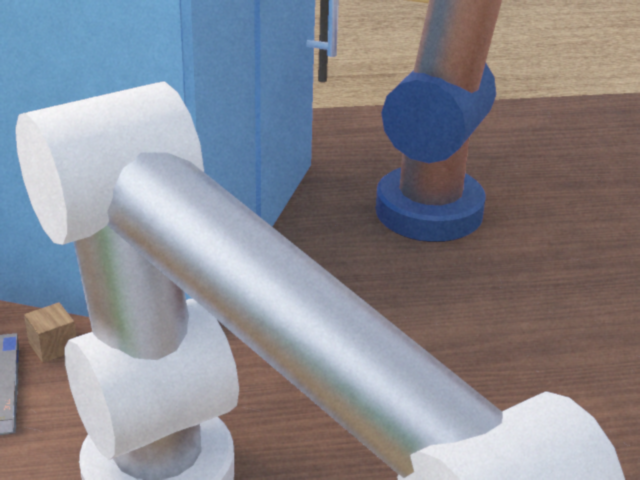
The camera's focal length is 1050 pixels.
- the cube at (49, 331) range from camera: 0.98 metres.
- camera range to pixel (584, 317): 1.07 metres.
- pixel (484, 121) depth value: 1.44 metres.
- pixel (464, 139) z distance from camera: 1.11 metres.
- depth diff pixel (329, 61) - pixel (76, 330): 2.25 metres.
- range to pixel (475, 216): 1.19 metres.
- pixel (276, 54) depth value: 1.09 metres.
